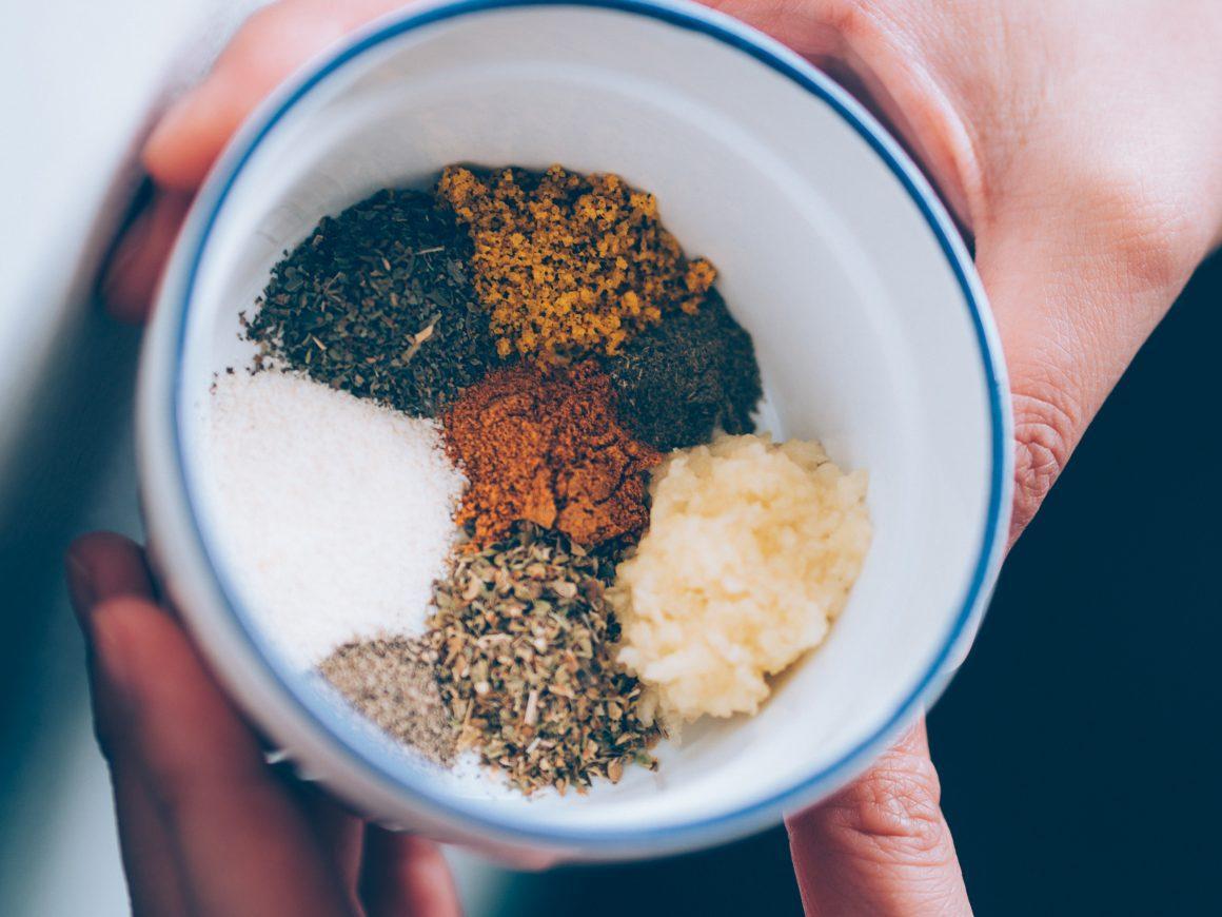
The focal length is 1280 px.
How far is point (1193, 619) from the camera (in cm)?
22.3
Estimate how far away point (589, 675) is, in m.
0.149
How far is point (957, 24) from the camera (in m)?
0.165
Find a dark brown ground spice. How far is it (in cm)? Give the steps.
Location: (548, 455)
Endpoints: (450, 409), (646, 499)
Span in pixels = sqrt((646 - 450)**2 + (499 - 409)**2) = 216 px
Actual span ~ 2.6 cm
Depth = focal length * actual span / span in pixels = 1280 * 2.6 / 216 = 15.4 cm
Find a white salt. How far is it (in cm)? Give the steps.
Location: (327, 511)
Endpoints: (249, 374), (392, 631)
Span in pixels = sqrt((392 - 249)**2 + (631 - 374)**2) = 294 px
Actual span ~ 3.3 cm
Depth = focal length * actual span / span in pixels = 1280 * 3.3 / 294 = 14.4 cm
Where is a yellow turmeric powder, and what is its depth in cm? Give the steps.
Location: (570, 260)
Endpoints: (437, 192), (696, 307)
Span in pixels = sqrt((696 - 437)**2 + (307 - 192)**2) = 283 px
Actual span ~ 3.3 cm
Depth = focal length * actual span / span in pixels = 1280 * 3.3 / 283 = 14.9 cm
